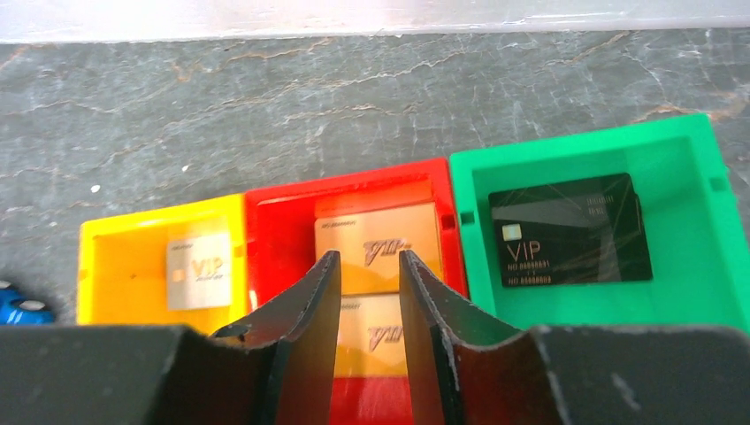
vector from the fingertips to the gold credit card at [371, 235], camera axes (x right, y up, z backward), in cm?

(0.0, 0.2, -11.7)

